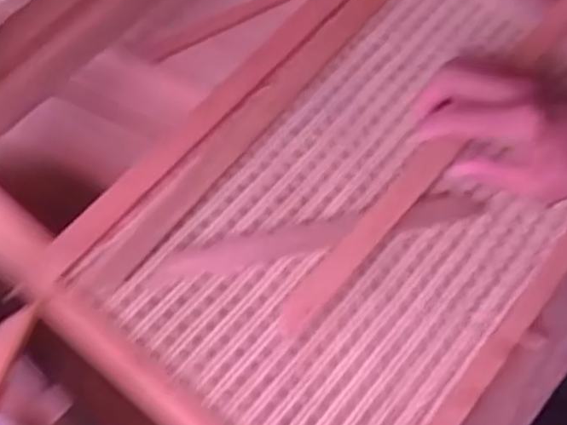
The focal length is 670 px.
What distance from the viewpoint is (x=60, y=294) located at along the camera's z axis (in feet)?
1.564

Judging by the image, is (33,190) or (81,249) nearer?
(81,249)

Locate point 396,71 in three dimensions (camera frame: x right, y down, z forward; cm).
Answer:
(9.7, -12.2, 56.8)

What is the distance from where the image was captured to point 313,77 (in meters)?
0.562

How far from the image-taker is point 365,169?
0.533 metres

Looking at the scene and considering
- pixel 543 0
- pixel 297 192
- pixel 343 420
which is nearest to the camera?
pixel 343 420

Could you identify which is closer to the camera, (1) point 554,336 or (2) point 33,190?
(1) point 554,336

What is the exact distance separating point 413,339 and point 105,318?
22.4cm

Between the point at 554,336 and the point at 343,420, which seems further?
the point at 554,336

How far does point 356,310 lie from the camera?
497mm

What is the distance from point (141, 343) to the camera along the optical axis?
47.5 centimetres

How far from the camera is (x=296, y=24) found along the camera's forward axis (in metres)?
0.566

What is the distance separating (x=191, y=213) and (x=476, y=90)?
8.95 inches

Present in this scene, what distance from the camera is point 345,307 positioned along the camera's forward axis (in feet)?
1.628

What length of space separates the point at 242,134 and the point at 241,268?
0.360 feet

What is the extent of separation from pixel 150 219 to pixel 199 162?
0.057m

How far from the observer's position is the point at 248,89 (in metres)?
0.546

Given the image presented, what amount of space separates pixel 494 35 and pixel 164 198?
12.57 inches

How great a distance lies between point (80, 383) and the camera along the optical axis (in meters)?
0.534

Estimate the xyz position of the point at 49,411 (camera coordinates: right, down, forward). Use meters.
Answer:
(-0.180, 0.153, 0.522)

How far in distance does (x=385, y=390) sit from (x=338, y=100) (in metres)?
0.234

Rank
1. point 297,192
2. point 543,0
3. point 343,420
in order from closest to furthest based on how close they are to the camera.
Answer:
point 343,420 < point 297,192 < point 543,0

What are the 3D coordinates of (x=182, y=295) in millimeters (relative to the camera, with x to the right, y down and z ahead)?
(-73, 61, 491)
